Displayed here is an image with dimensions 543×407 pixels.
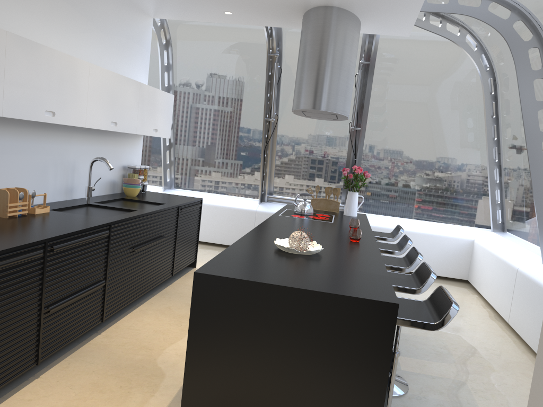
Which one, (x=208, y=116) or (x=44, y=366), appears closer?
(x=44, y=366)

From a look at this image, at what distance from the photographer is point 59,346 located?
2.99 meters

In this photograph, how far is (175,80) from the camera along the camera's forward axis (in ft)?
22.8

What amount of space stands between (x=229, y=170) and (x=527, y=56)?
4.28 m

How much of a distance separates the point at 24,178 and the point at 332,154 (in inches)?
171

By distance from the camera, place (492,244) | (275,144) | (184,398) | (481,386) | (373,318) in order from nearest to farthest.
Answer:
(373,318) → (184,398) → (481,386) → (492,244) → (275,144)

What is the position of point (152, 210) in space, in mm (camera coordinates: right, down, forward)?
(-1075, 60, 4245)

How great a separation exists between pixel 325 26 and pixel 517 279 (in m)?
3.10

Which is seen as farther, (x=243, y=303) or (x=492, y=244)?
(x=492, y=244)

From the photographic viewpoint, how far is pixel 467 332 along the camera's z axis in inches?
178

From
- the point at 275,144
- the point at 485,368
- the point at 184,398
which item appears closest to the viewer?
the point at 184,398

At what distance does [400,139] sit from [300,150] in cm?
143

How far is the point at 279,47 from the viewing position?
6.41 metres

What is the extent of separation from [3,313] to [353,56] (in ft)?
12.3

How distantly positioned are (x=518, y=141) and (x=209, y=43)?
13.9ft

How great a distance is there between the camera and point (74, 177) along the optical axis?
4.35m

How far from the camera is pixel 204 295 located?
235 centimetres

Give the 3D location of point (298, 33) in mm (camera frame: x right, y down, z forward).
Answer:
(354, -2247, 6218)

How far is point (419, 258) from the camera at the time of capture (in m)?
3.54

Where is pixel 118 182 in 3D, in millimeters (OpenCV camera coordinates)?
(-1695, -232, 5210)

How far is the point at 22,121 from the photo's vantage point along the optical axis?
3556 millimetres

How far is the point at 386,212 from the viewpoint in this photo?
708 centimetres

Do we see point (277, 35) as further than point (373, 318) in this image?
Yes
